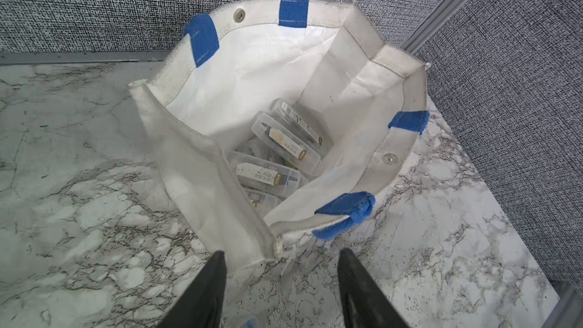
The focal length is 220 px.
Prompt: Sideways distance, fingertips to the canvas bag at <303, 50>?
A: 3.7 cm to the right B: 3.7 cm to the left
Response: A

Prompt: depth of the canvas bag at <303, 50>
A: 51.3 cm B: 32.2 cm
Response: B

Prompt: How far above or below the gripper's pointing line is the canvas bag at <303, 50> in the wrist camera image?
A: 4.6 cm down B: 4.6 cm up
Response: B

